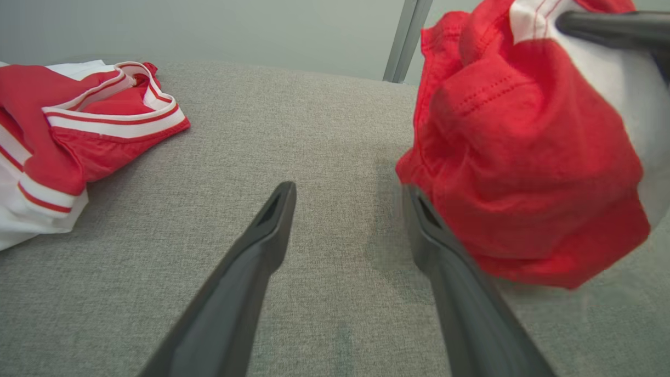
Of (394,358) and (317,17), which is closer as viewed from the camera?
(394,358)

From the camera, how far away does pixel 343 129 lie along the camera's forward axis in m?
0.278

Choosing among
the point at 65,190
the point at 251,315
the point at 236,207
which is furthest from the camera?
the point at 236,207

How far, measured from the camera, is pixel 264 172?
220 millimetres

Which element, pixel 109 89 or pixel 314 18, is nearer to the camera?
pixel 109 89

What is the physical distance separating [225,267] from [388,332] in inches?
4.92

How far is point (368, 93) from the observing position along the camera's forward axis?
13.88 inches

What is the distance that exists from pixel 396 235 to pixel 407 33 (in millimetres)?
587

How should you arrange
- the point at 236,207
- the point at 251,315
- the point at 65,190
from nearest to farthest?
the point at 251,315
the point at 65,190
the point at 236,207

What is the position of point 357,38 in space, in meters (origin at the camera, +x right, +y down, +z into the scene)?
(0.052, -0.351, 0.611)

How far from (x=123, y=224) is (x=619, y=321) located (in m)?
0.362

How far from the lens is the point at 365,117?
30.3 cm

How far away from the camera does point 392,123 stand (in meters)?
0.302

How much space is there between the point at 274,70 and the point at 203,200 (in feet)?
0.765

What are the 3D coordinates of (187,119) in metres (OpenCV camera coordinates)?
(-0.137, -0.065, 0.248)

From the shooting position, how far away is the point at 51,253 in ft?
0.500

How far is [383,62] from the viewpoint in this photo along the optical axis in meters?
0.666

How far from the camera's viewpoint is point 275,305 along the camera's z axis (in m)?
0.159

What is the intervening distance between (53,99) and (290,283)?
0.199m

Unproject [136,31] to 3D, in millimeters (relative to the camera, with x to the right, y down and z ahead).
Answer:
(-392, -310, 505)

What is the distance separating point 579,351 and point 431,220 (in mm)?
180

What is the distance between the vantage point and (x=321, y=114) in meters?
0.291

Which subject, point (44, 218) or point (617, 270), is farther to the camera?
point (617, 270)
